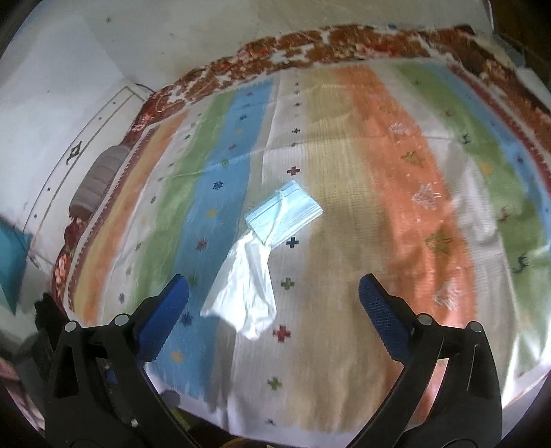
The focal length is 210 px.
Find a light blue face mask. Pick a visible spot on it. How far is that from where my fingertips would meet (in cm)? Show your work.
Where the fingertips would meet: pixel (275, 276), depth ~ 12.9 cm
Light blue face mask: pixel (286, 215), depth ~ 28.2 cm
Ahead = object depth - fingertip depth = 28.2 - 12.9 = 15.3 cm
Right of the fingertips ~ 1.6 cm
Down from the fingertips ~ -3.9 cm
Straight-line distance = sqrt(ahead**2 + right**2 + down**2) = sqrt(15.3**2 + 1.6**2 + (-3.9)**2) = 15.9 cm
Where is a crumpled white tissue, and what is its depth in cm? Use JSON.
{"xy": [246, 286], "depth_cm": 22.7}
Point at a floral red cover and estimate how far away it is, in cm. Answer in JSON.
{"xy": [310, 41], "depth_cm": 64.6}
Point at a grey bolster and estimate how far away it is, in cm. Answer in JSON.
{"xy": [100, 179], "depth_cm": 66.3}
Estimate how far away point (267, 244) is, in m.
0.273
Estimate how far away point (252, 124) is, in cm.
46.0
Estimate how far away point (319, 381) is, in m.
0.164
